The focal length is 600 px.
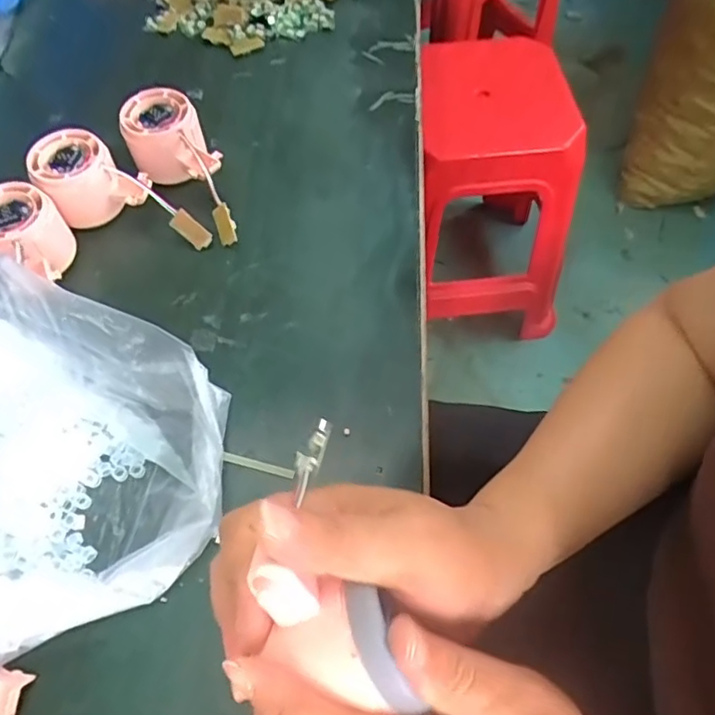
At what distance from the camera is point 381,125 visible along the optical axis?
513 millimetres

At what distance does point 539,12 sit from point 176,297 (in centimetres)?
152.6

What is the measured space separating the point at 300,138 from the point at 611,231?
43.27 inches

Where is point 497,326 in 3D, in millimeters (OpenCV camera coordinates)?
(298, -65, 1283)

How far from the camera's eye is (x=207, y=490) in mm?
348

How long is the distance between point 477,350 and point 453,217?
369mm

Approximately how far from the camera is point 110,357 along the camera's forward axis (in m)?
0.363

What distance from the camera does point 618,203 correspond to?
1.448 m

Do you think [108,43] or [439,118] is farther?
[439,118]

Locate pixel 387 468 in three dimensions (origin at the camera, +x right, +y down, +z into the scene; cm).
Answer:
(1.8, 6.8, 36.6)

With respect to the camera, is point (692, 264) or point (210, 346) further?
point (692, 264)

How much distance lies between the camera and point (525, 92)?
3.185ft

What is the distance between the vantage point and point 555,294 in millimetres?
1264

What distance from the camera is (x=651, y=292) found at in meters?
1.420

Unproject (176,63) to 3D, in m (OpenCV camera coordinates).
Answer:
(-0.175, -0.284, 0.582)

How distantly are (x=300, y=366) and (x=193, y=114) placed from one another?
229 mm

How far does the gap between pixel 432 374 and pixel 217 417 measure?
0.970 meters

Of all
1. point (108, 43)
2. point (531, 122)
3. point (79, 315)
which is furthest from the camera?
point (531, 122)

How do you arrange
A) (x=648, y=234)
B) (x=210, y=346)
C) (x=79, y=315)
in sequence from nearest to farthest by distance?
(x=79, y=315)
(x=210, y=346)
(x=648, y=234)

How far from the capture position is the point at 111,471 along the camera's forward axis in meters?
0.370

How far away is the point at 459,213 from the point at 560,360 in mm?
432

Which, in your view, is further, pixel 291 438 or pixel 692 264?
pixel 692 264

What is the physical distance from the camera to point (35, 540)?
0.344 metres
